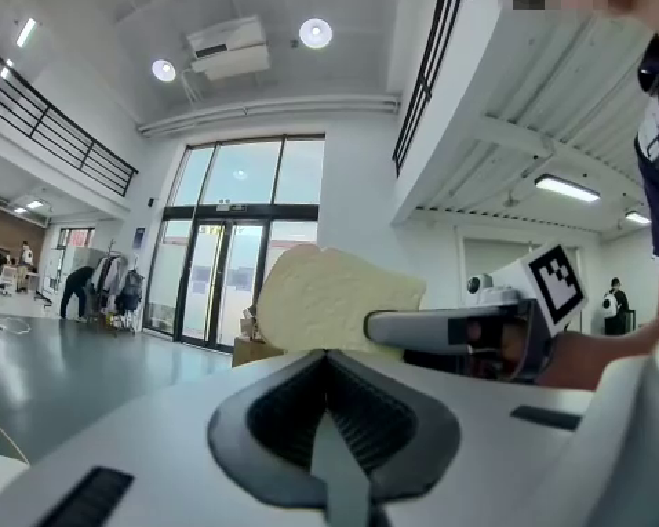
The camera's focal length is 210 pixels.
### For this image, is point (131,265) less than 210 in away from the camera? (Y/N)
Y.

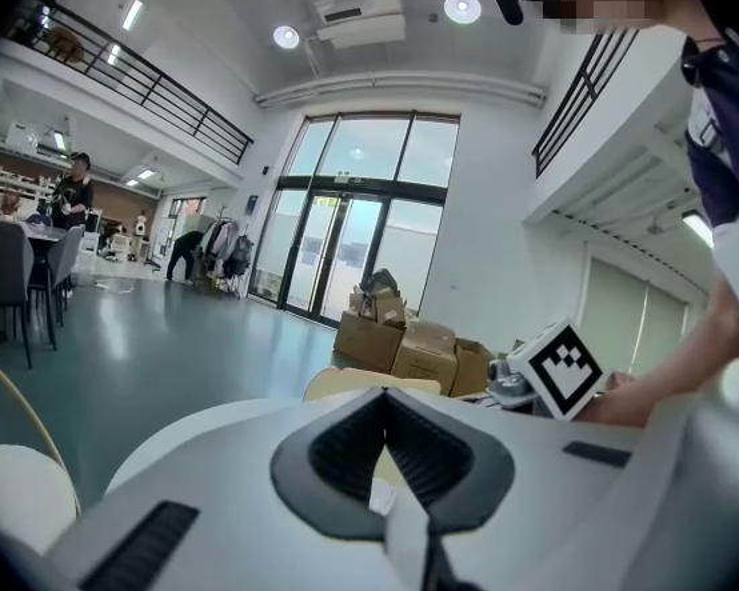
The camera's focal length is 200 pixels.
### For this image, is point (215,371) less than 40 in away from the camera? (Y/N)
N.

